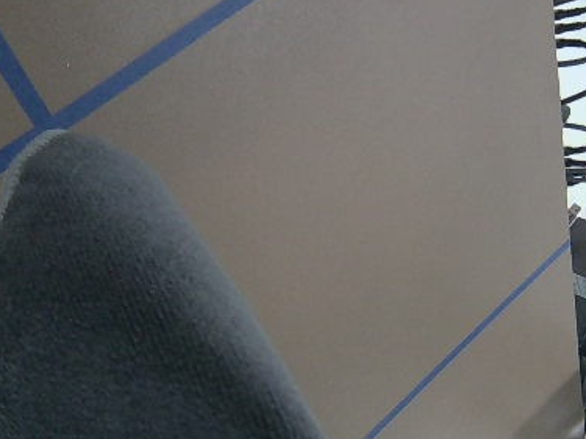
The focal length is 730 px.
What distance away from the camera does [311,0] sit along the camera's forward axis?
44.7cm

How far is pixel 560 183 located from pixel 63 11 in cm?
50.9

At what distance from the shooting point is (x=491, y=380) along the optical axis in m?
0.747

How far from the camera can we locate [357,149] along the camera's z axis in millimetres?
512

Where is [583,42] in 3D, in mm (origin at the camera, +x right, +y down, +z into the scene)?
(288, -175, 733)

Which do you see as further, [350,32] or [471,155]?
[471,155]

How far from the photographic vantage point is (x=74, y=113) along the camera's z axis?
375 mm

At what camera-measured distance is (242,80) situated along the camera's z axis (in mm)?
434

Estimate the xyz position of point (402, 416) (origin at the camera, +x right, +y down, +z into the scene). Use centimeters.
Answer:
(10.2, 18.3, 66.1)

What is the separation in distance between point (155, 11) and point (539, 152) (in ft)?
1.333

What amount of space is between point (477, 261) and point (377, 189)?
6.65 inches

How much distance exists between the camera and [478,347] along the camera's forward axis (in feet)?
2.326

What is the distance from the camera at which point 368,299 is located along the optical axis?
22.55 inches

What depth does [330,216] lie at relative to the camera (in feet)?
1.693

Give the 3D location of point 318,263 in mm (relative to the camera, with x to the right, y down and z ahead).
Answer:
(18, 32, 523)

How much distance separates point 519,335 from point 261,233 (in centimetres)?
39.3

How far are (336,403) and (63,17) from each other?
1.211 feet

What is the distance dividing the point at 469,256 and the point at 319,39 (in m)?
0.273

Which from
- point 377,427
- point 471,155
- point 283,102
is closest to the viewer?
point 283,102

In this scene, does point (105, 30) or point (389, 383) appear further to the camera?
point (389, 383)

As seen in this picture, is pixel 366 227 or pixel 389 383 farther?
pixel 389 383

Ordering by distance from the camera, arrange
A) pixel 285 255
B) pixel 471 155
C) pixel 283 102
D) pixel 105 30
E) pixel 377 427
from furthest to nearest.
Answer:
1. pixel 377 427
2. pixel 471 155
3. pixel 285 255
4. pixel 283 102
5. pixel 105 30

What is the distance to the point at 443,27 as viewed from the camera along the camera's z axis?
528mm
